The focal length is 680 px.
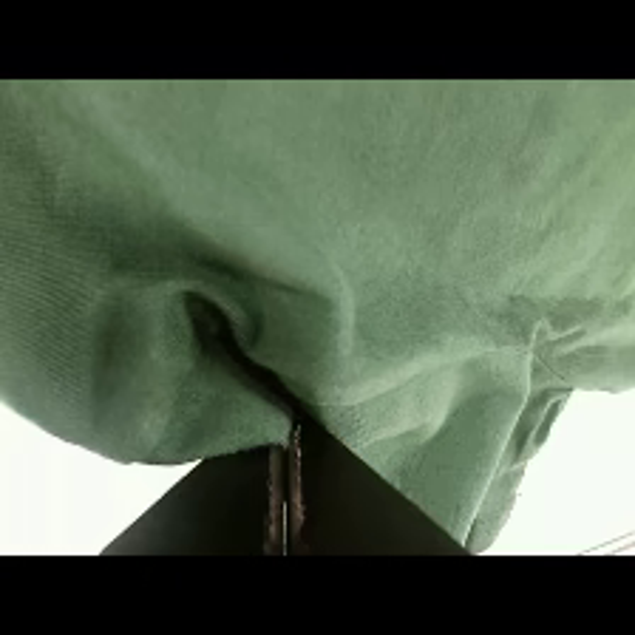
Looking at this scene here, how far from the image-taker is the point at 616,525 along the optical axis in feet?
1.429

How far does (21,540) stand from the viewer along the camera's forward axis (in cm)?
16.8

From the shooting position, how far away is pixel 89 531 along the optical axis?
17.9 centimetres

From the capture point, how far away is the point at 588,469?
35.0 centimetres

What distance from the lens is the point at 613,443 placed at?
346 millimetres

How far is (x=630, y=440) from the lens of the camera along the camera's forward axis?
1.167ft

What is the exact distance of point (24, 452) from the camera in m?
0.153

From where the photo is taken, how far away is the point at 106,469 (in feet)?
0.555
